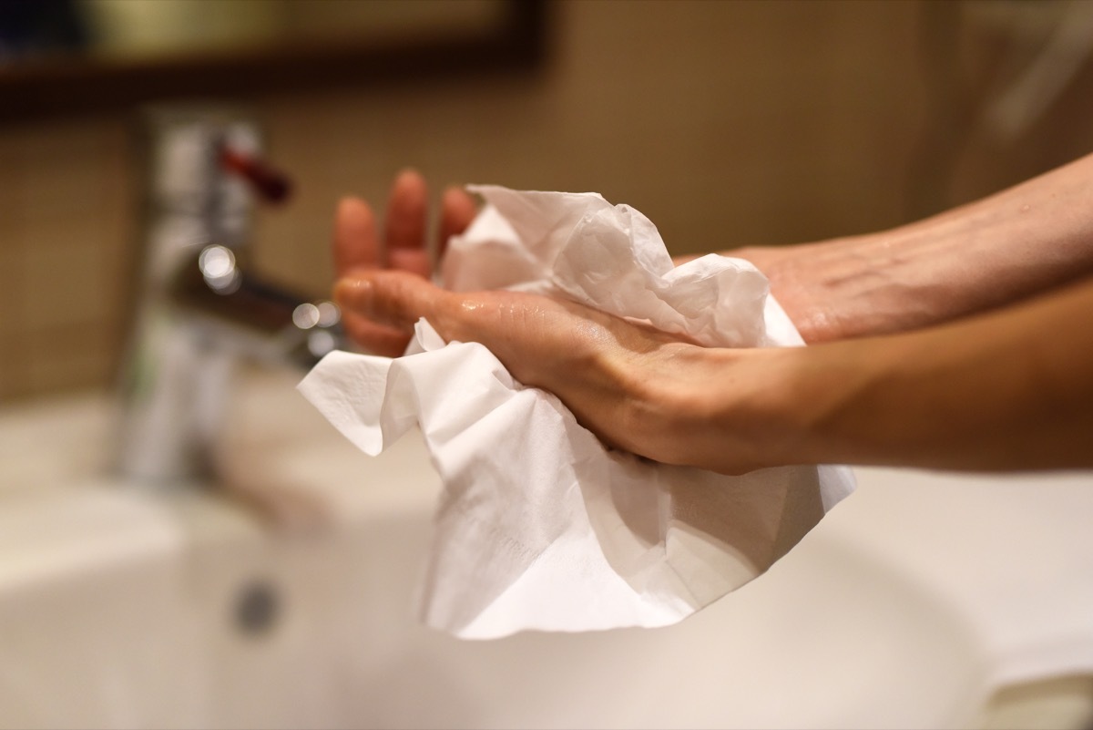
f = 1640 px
which nearer point x=765, y=434 or the faucet handle: Point x=765, y=434.
point x=515, y=78 z-depth: 40 inches.
sensor-to-point x=454, y=393 distance: 23 inches.
range to the faucet @ x=202, y=294: 31 inches.
depth reading for point x=1026, y=334: 20 inches.
